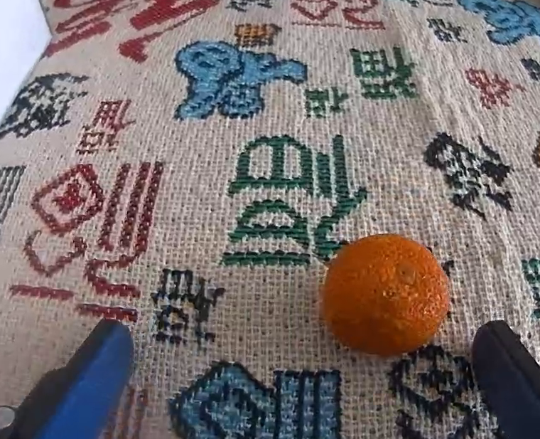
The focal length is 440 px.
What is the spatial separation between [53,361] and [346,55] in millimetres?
171

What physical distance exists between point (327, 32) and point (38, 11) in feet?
0.525

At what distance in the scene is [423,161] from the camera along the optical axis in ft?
0.487

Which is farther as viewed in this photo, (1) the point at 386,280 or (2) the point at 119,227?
(2) the point at 119,227

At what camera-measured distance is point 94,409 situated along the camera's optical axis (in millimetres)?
87

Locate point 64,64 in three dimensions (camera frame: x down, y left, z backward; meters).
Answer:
(-0.080, 0.109, -0.203)

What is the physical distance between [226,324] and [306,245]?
1.35 inches

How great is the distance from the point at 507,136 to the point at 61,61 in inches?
8.61

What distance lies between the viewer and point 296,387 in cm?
10.9

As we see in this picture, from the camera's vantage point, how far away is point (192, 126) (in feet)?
0.551

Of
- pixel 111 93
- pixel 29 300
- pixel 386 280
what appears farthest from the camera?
pixel 111 93

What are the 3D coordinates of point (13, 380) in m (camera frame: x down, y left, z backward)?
(0.049, 0.079, -0.112)

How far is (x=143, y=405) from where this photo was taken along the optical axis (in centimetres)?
10.8

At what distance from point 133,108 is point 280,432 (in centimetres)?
13.9

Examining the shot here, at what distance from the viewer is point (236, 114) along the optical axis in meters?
0.170

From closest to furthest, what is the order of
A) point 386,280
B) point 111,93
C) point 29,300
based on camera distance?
point 386,280
point 29,300
point 111,93

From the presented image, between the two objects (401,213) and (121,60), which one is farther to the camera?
(121,60)

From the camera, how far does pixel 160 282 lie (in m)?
0.130

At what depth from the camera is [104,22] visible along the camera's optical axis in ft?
0.736

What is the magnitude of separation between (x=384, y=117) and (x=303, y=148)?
0.036m

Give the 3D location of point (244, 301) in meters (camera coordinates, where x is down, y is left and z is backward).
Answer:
(0.023, 0.008, -0.125)

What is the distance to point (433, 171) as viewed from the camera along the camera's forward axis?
5.73 inches

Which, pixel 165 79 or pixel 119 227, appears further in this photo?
pixel 165 79
